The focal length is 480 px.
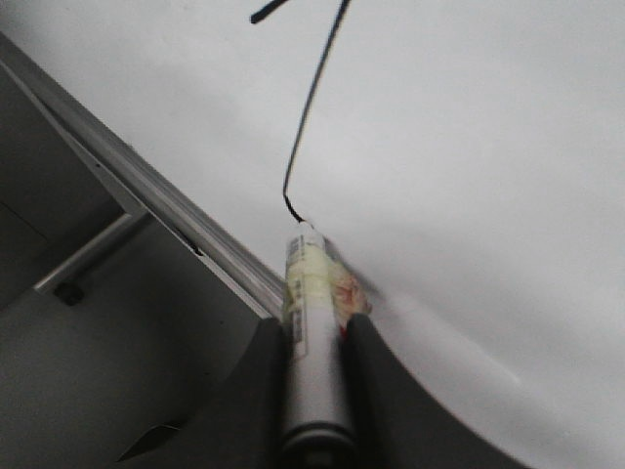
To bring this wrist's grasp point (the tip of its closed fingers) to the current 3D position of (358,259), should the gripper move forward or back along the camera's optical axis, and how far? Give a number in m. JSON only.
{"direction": "forward", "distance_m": 0.079}

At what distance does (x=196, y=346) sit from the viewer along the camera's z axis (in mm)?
952

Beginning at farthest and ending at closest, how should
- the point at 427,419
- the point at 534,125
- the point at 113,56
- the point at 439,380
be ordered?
the point at 113,56
the point at 439,380
the point at 534,125
the point at 427,419

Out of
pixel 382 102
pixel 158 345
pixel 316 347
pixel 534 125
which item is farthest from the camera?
pixel 158 345

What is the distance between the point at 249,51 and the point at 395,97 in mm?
73

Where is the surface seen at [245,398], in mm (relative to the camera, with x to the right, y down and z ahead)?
(-12, 29, 79)

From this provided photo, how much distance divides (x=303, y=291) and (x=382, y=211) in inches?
2.67

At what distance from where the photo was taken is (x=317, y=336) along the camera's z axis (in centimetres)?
10.2

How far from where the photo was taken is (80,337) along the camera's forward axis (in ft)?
3.17

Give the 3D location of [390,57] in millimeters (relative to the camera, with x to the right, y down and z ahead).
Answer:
(25, -56, 160)

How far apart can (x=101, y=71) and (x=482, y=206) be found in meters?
0.24

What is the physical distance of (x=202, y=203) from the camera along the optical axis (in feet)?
0.84

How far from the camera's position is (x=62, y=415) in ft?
3.02

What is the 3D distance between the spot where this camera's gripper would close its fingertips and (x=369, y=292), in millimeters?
85

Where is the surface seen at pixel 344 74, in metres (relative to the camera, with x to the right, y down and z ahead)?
(0.010, -0.054, 0.174)

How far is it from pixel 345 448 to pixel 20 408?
1073mm

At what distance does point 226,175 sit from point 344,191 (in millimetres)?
72

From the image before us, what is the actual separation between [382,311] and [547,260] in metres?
0.07

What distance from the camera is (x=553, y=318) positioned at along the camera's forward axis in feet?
0.49

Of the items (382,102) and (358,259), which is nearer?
(382,102)

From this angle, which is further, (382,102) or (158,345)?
(158,345)

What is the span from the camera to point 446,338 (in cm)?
17.9

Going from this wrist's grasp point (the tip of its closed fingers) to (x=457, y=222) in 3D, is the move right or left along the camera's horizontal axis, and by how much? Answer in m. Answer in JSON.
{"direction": "right", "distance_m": 0.047}

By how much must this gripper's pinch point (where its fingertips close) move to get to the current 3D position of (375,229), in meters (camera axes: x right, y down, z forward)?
(0.022, -0.030, 0.068)

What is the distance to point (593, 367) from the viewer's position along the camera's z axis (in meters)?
0.15

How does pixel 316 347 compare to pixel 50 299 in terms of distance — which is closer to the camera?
pixel 316 347

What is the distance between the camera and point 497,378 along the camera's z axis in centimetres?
17.1
